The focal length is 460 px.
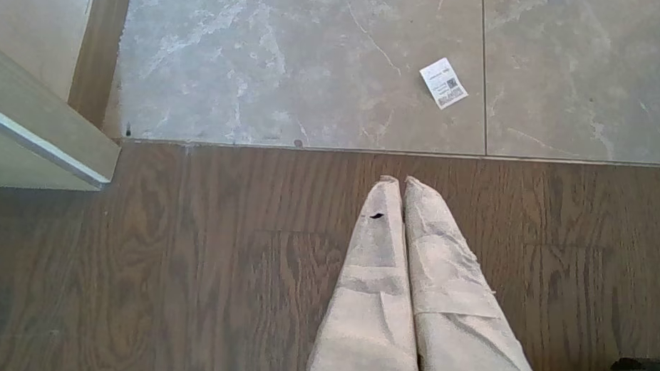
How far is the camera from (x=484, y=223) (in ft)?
2.168

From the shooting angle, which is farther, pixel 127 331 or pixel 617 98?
pixel 617 98

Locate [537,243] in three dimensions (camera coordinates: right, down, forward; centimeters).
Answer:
(29.8, 8.4, 64.6)

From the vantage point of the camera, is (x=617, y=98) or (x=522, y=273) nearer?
(x=522, y=273)

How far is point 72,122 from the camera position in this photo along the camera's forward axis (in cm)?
61.4

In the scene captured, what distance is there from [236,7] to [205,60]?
112 millimetres

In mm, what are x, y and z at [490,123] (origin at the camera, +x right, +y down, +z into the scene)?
(248, -95, 711)

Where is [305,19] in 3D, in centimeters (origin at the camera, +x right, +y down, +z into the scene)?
(-4.0, -27.4, 79.5)

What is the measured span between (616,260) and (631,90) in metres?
0.279

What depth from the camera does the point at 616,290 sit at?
617 millimetres

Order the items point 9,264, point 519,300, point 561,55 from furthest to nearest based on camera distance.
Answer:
point 561,55
point 9,264
point 519,300

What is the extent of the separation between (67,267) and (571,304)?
2.357 feet

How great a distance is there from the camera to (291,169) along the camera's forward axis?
0.706m

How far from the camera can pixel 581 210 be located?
65.7 cm

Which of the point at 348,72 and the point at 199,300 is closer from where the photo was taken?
the point at 199,300

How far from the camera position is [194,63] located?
2.556 ft

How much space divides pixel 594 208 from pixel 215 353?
0.577m

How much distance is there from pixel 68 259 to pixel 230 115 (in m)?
0.316

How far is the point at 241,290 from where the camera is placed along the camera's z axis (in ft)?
2.128

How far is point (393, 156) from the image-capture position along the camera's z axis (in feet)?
2.311

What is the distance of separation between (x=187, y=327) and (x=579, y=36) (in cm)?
75.6

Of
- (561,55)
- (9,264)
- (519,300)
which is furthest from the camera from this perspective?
(561,55)

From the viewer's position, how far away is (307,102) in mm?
744
